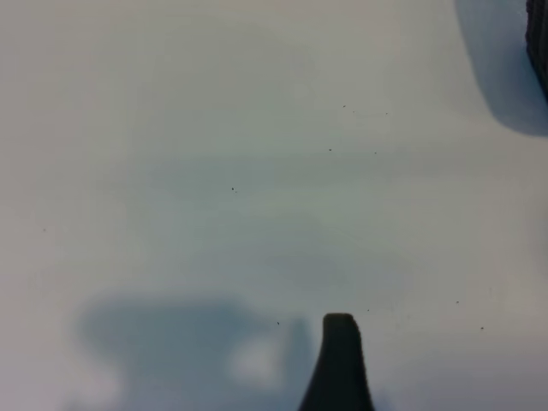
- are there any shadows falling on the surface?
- yes, there are some soft shadows on it.
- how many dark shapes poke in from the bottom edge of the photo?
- just one dark shape pokes in from the bottom edge.
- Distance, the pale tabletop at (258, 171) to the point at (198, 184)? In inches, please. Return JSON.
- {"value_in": 1.9}
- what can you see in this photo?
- a pale surface with small dark specks and soft shadows, a dark pointed shape at the bottom, and part of something dark at the top right edge.
